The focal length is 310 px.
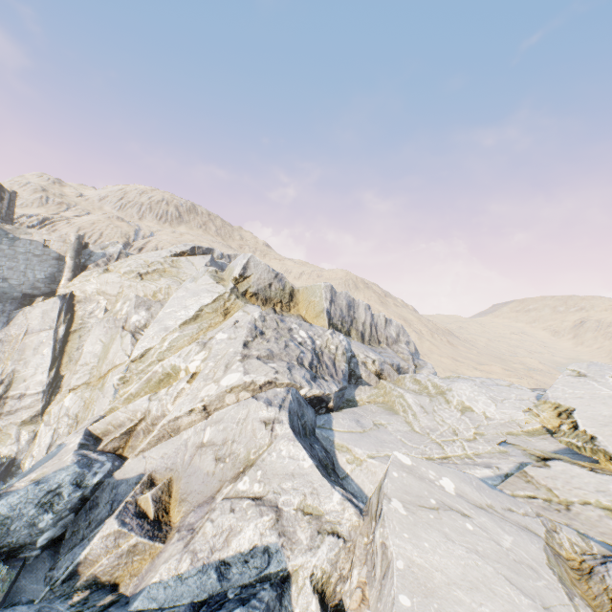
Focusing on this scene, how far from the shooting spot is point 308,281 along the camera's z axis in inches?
3105

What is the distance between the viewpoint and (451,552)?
4.33 metres

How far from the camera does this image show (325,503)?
609cm

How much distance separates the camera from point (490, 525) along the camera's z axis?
486cm

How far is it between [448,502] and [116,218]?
278ft

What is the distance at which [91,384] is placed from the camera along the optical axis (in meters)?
20.5

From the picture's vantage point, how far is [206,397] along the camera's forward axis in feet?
34.0

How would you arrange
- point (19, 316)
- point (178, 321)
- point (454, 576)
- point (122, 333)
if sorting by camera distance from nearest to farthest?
point (454, 576) < point (178, 321) < point (122, 333) < point (19, 316)

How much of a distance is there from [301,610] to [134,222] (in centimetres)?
8818

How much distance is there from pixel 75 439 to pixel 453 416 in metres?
14.1

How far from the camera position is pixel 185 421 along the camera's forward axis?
1024 centimetres

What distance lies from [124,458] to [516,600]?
12.7 metres

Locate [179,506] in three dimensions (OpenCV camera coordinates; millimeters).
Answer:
(-3185, 5035, 7691)

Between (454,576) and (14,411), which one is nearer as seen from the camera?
(454,576)

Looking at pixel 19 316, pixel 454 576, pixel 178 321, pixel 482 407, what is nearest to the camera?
pixel 454 576

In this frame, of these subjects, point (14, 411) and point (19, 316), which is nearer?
point (14, 411)

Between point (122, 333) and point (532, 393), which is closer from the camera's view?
point (532, 393)

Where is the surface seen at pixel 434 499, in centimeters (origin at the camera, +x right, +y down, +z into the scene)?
(218, 329, 520)

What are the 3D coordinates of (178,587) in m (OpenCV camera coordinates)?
(-2.22, 4.90, 5.33)

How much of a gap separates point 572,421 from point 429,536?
7.97m

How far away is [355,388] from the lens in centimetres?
1727

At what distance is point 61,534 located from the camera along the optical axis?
29.3 feet

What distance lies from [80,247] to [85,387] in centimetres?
1622
